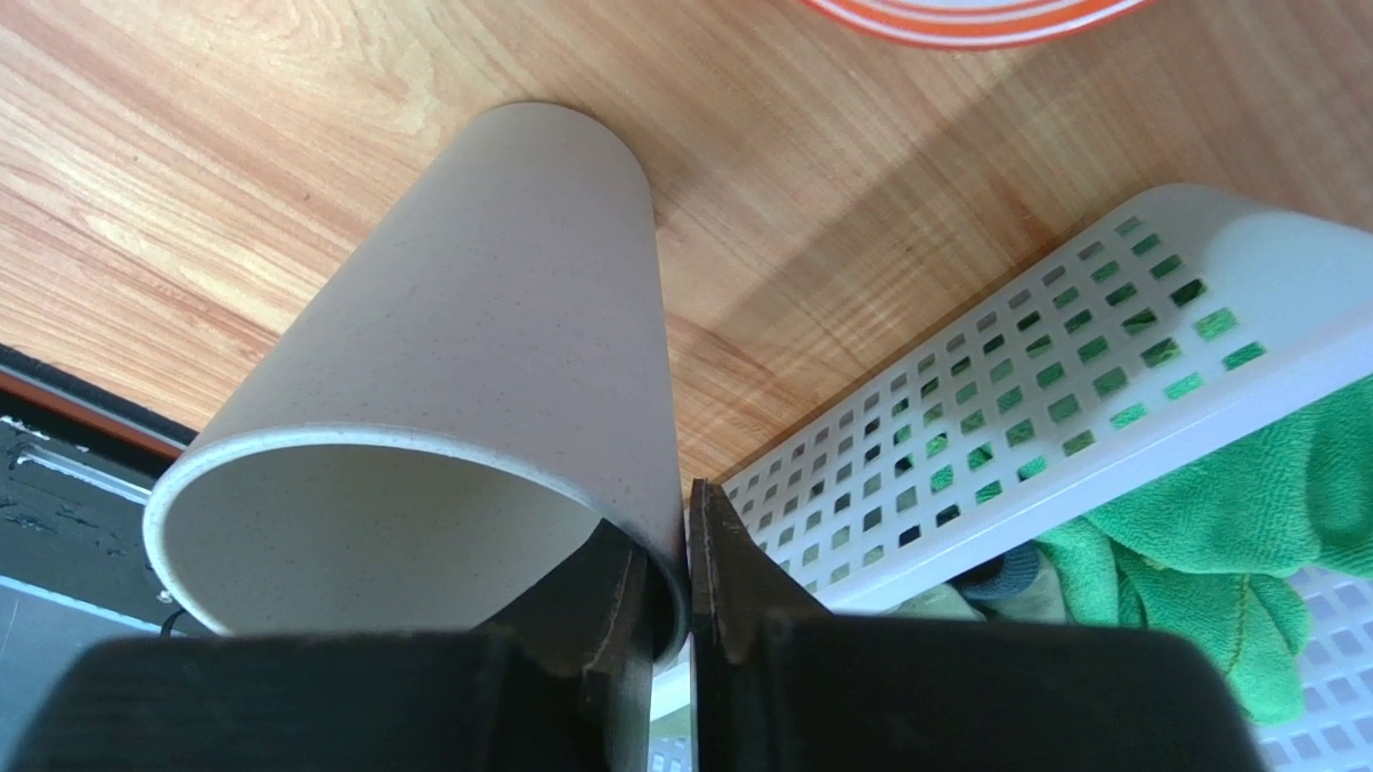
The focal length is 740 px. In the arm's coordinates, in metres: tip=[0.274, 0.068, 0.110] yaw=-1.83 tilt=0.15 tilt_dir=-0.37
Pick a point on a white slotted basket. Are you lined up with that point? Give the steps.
White slotted basket: at (1212, 309)
Going straight down, the gripper lands at: (663, 248)
Gap right in the picture ≈ 0.109 m
Gap up in the picture ≈ 0.029 m (measured parallel to the ground, though from here the point appears below the landing spot)
Picture right, in the arm's axes = (cos(yaw), sin(yaw)) = (cos(-1.83), sin(-1.83)) = (-0.256, -0.967)
Picture up, in the arm's axes = (-sin(yaw), cos(yaw)) = (0.967, -0.256)
Move = gap right × picture right + gap up × picture up = 0.109 × (-0.256, -0.967) + 0.029 × (0.967, -0.256) = (0.000, -0.113) m
Goal = tip + move = (0.274, 0.068) + (0.000, -0.113) = (0.274, -0.045) m
Distance to move = √(0.000² + (-0.113)²) = 0.113 m
Lined up (within 0.02 m)? 0.113 ≥ 0.02, so no
